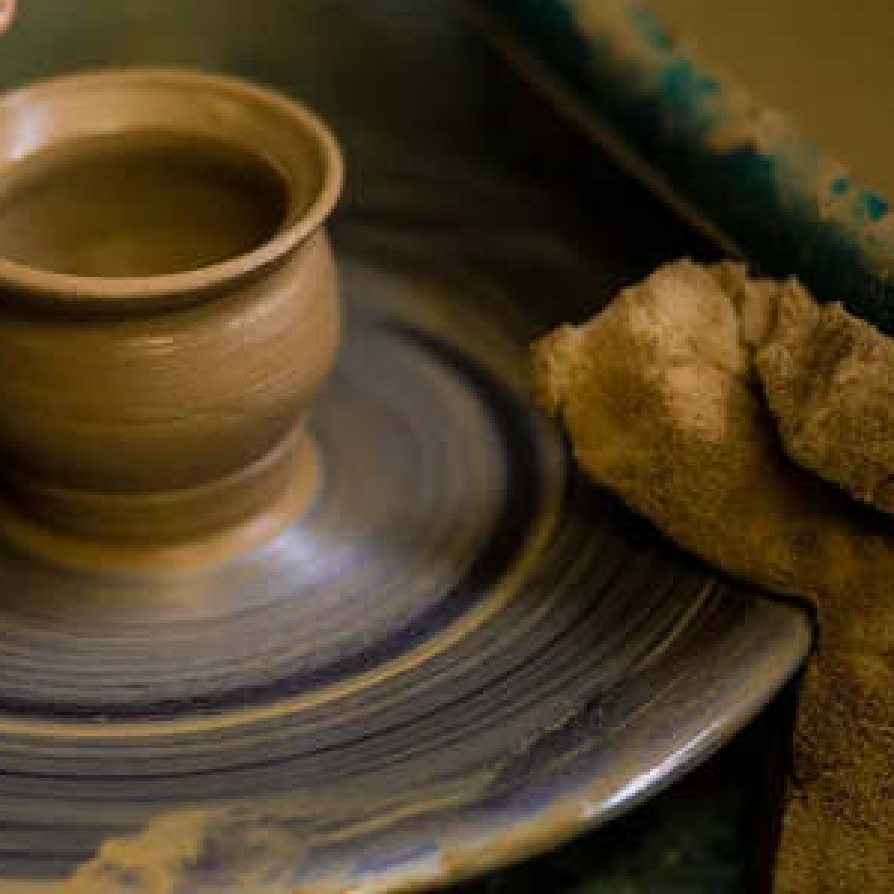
the base of clay pot at pixel (165, 514) length estimate (inches): 2.9
the base of clay pot at pixel (165, 514) z-depth (inches): 25.8
